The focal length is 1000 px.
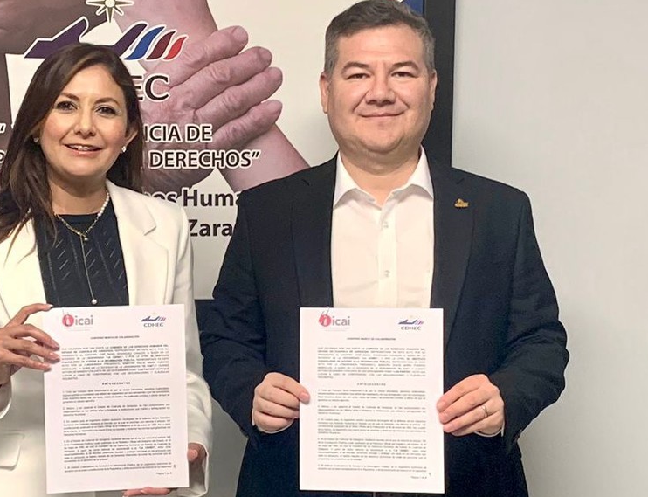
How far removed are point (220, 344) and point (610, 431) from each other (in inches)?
45.6

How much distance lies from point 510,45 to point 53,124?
1188 mm

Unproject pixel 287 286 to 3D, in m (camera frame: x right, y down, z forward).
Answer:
(-0.06, 0.07, 1.73)

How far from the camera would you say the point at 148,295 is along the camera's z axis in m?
1.67

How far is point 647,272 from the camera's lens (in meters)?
2.46

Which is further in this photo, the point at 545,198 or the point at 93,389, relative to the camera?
the point at 545,198

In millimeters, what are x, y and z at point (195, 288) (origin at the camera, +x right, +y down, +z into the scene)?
(-299, 93, 2300)

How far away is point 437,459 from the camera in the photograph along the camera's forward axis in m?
1.58

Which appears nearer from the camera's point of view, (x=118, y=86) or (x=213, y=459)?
(x=118, y=86)

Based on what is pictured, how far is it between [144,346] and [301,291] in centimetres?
30

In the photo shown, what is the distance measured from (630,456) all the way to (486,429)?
1.02 meters

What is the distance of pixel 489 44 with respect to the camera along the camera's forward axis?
2.37 meters

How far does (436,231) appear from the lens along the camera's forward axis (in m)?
1.73

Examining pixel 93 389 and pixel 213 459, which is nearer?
pixel 93 389

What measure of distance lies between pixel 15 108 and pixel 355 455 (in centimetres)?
114

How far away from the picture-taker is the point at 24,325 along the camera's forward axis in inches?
58.6

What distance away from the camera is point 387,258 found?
1.73m

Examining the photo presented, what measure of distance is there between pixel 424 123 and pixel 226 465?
1.01 metres

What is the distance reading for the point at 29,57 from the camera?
7.14ft

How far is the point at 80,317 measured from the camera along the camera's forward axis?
60.1 inches

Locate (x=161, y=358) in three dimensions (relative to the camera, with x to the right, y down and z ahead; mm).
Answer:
(-260, 176, 1578)
